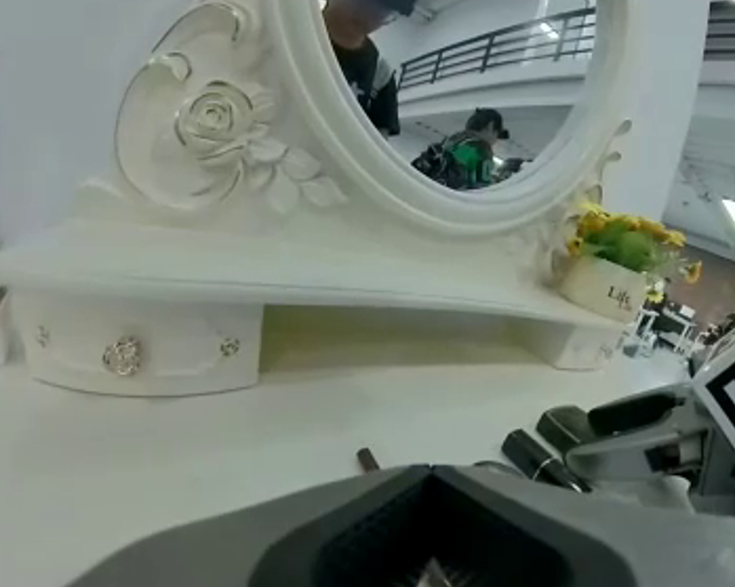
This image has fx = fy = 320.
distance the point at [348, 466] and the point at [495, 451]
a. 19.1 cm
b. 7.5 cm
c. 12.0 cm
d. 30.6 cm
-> c. 12.0 cm
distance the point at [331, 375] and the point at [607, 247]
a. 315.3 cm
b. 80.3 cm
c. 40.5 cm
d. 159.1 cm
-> c. 40.5 cm
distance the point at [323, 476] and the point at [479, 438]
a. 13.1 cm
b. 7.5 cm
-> a. 13.1 cm
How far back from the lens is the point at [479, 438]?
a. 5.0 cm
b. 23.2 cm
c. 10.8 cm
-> b. 23.2 cm
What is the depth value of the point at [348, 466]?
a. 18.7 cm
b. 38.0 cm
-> a. 18.7 cm
